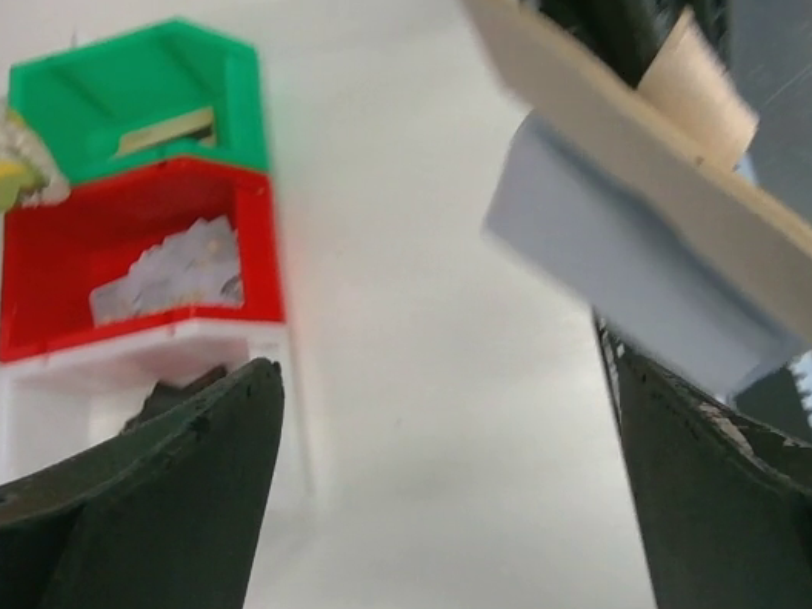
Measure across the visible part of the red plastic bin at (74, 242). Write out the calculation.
True span ≈ 18.4 cm
Edges: (3, 273), (274, 233)
Span in the image = √((274 − 3)² + (273 − 233)²) = 274 px
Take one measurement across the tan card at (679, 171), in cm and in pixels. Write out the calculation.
True span ≈ 1.5 cm
Edges: (651, 205), (712, 135)
Span in the image = √((712 − 651)² + (205 − 135)²) = 93 px
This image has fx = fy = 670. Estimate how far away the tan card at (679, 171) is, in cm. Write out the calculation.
Distance from the camera = focal length × true span ÷ span in the image = 670 × 1.5 ÷ 93 = 10.8 cm
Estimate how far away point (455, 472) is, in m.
0.440
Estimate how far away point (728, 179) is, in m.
0.105
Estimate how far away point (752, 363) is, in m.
0.131
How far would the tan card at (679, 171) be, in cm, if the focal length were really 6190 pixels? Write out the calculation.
Distance from the camera = focal length × true span ÷ span in the image = 6190 × 1.5 ÷ 93 = 99.8 cm
